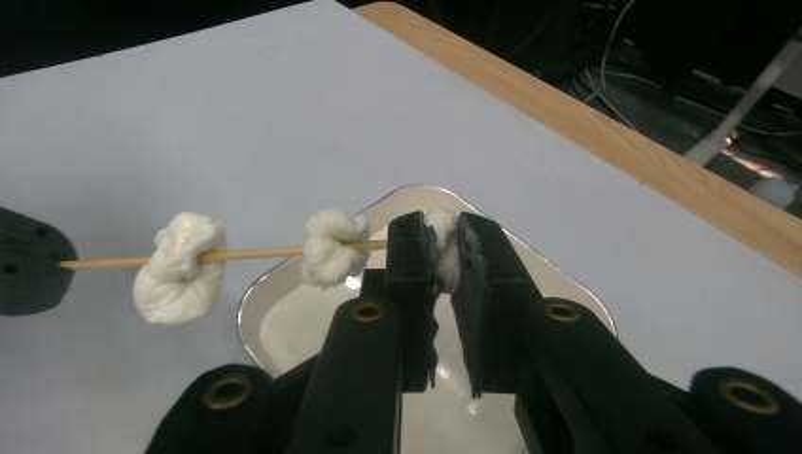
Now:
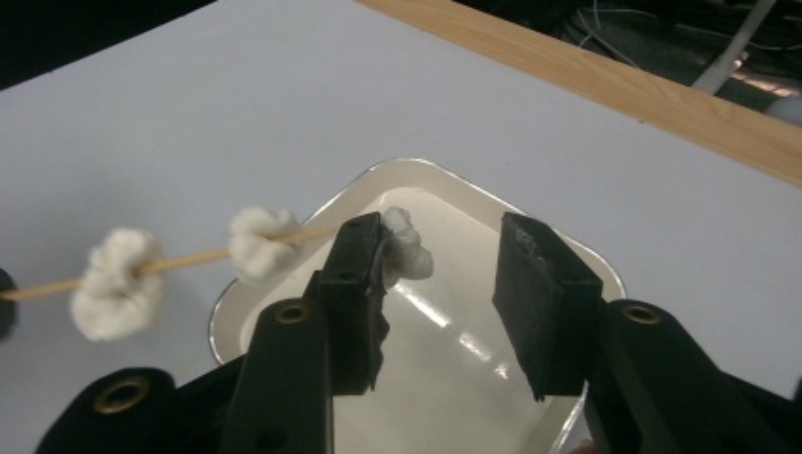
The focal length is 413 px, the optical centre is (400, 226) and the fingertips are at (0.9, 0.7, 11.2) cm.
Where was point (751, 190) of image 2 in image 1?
[734, 259]
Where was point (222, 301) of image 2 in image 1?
[247, 297]
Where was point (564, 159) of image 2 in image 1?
[571, 207]
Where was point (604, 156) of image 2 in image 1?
[606, 209]
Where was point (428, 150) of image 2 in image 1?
[448, 181]
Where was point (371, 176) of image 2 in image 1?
[397, 198]
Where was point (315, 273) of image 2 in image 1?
[373, 271]
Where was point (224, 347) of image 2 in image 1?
[250, 342]
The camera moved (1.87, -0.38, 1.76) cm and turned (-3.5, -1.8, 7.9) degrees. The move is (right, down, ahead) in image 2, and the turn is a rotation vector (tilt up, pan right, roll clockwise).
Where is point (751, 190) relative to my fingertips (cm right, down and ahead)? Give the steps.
In image 1: (734, 259)
Lens distortion: small
With the camera's turn undone = (734, 259) rotated by (3.5, 1.8, -7.9) degrees = (756, 186)
Disparity in x = 756 − 751 = 5 px, too small to triangulate
Depth ≈ 24.2 cm
Right of the camera ≈ 20.9 cm
Down from the camera ≈ -2.2 cm
From the fingertips = (right, down, depth) − fingertips = (20.9, -2.2, 24.2) − (0.9, 0.7, 11.2) = (20.0, -2.9, 13.0) cm
Would the fingertips close on that exact spot? no
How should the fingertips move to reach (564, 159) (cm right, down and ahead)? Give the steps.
In image 1: (571, 207)
Lens distortion: small
With the camera's turn undone = (571, 207) rotated by (3.5, 1.8, -7.9) degrees = (581, 157)
Disparity in x = 581 − 564 = 17 px
Pixels from centre = 581 − 400 = 181 px
Depth = (focal length × move right − pixels from centre × move ahead) ÷ disparity = (413 × 1.87 − 181 × 1.76) ÷ 17 = (772.31 − 318.56) ÷ 17 = 453.75 ÷ 17 = 26.7 cm
Right of the camera = (x − centre x) × depth ÷ focal length = (564 − 400) × 26.7 ÷ 413 = 10.6 cm
Down from the camera = (y − centre y) × depth ÷ focal length = (159 − 226) × 26.7 ÷ 413 = -4.3 cm
From the fingertips = (right, down, depth) − fingertips = (10.6, -4.3, 26.7) − (0.9, 0.7, 11.2) = (9.7, -5.0, 15.5) cm
Would the fingertips close on that exact spot? no
